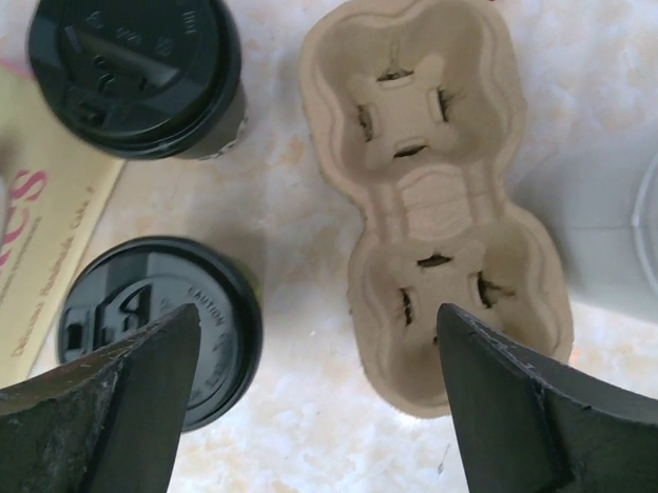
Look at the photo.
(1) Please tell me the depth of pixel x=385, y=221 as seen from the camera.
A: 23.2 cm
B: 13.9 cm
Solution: A
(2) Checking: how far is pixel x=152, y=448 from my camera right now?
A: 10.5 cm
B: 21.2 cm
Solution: A
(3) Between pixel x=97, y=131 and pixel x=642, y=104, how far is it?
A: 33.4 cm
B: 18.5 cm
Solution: A
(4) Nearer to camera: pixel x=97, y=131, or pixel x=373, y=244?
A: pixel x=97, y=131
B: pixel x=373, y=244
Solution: A
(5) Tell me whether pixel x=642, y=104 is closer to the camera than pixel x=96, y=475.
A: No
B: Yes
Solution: A
